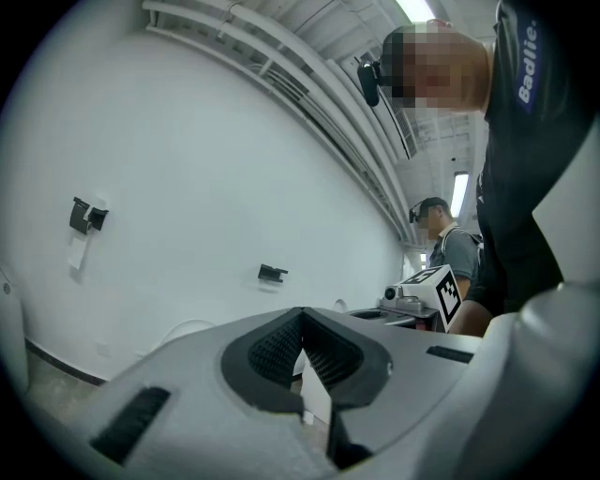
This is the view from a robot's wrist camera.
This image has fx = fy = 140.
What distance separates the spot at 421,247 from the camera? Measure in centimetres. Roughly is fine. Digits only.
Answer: 334
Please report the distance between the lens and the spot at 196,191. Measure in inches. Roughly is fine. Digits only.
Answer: 26
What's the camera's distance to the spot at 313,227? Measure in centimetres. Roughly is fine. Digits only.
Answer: 126
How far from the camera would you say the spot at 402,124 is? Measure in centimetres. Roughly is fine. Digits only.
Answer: 100
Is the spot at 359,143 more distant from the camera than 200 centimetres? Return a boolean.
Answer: False
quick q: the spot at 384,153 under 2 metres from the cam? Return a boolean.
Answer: True
